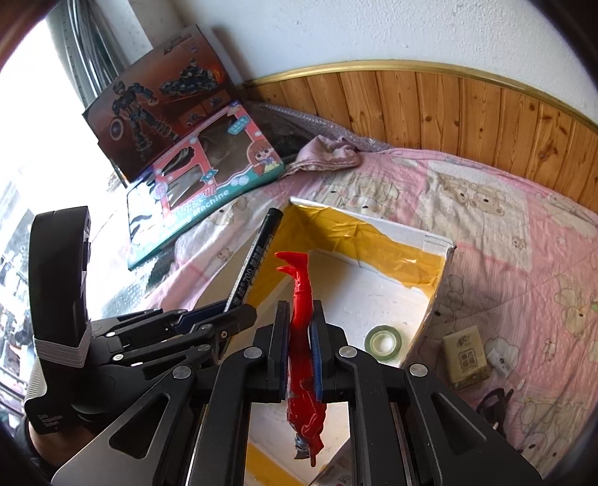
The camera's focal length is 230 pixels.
### Please tell me the depth of the spot at pixel (185, 203) as seen from the camera. Use cm.
51.2 cm

### Please tell me the depth of the carton at (465, 354) as seen from the camera. Use cm.
19.9 cm

### Please tell me the depth of the spot at pixel (448, 326) as seen from the camera. Use cm.
24.8 cm

### Please tell me the depth of the spot at pixel (222, 88) as seen from the camera. Use cm.
53.3 cm

### Please tell me the depth of the spot at pixel (388, 377) as seen from the camera. Use cm.
6.6 cm

### Please tell me the depth of the spot at pixel (131, 358) as seen from the camera. Use cm.
9.0 cm

### The spot at pixel (321, 167) — depth, in cm?
48.8 cm

